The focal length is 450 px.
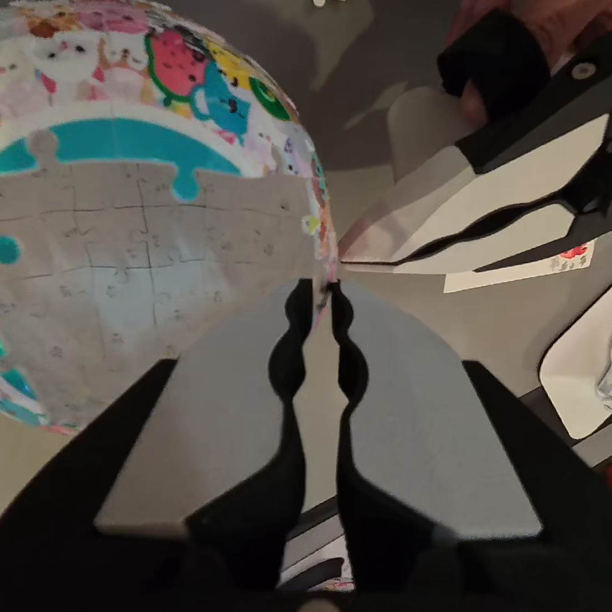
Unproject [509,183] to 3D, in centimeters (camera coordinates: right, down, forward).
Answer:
(6.7, -3.9, 14.4)

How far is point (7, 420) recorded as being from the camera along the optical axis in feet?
0.74

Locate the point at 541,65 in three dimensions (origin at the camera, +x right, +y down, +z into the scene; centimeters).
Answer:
(7.6, -7.7, 14.3)

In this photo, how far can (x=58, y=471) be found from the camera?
0.07m

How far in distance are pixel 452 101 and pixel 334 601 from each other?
16.6 cm

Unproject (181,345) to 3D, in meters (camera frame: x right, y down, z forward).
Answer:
(-0.029, 0.010, 0.107)

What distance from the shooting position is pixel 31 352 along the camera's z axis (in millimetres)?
97

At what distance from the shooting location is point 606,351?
41.7 centimetres

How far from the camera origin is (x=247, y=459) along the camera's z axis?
7.2 centimetres

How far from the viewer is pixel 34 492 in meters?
0.07

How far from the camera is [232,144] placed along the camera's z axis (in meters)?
0.10

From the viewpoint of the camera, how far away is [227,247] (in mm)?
104

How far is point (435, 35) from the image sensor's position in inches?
9.27

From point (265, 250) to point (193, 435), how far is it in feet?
0.16
